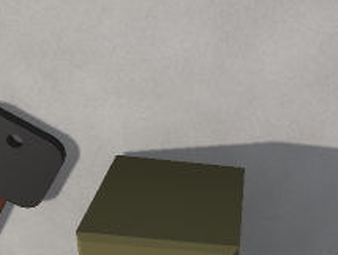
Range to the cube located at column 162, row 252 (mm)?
92 mm
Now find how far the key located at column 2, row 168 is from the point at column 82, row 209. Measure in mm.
23 mm
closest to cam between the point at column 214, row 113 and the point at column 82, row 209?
the point at column 214, row 113
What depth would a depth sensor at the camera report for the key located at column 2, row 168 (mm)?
127 mm
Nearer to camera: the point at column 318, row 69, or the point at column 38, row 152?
the point at column 318, row 69
